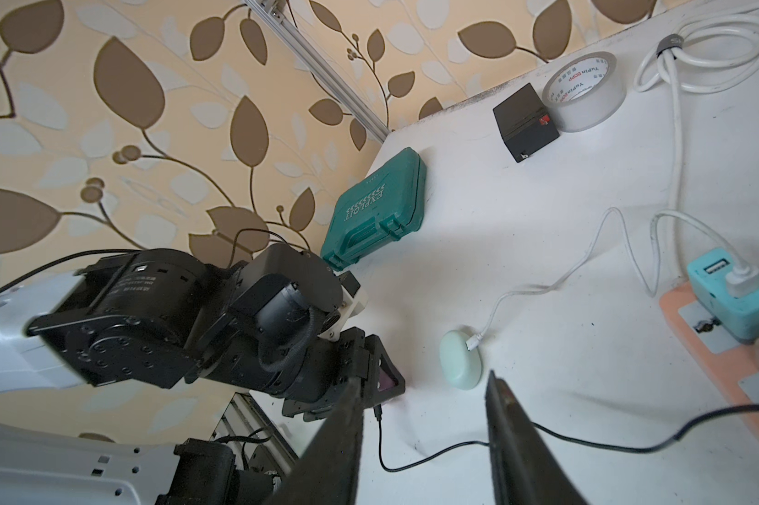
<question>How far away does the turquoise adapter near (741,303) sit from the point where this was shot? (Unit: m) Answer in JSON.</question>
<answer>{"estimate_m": 0.18}</answer>
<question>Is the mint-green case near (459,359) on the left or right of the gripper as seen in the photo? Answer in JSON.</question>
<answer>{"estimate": "right"}</answer>
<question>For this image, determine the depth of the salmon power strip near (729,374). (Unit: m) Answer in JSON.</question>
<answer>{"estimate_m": 0.20}</answer>
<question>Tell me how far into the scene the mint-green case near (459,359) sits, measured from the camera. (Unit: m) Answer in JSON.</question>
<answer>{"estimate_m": 0.34}</answer>
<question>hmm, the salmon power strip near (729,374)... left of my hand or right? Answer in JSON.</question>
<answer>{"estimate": "right"}</answer>
